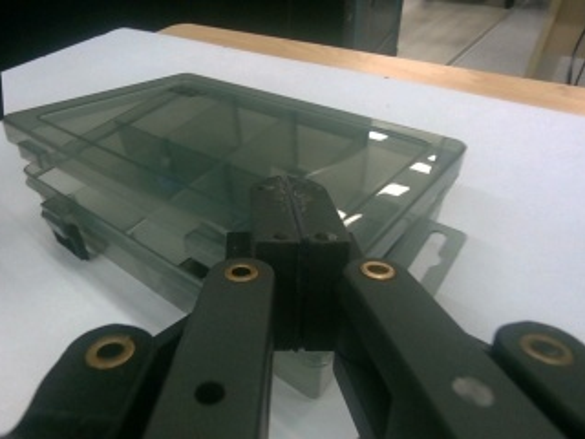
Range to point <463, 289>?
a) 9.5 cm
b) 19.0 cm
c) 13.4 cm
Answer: b
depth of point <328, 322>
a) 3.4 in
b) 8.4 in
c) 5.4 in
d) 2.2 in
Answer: a
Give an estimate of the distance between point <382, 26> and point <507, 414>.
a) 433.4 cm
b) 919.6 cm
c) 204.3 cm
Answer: c
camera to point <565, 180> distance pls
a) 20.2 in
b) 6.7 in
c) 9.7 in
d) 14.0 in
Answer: c
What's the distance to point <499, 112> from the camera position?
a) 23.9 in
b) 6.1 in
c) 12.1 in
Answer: c
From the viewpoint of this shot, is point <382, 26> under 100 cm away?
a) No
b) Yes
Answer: a
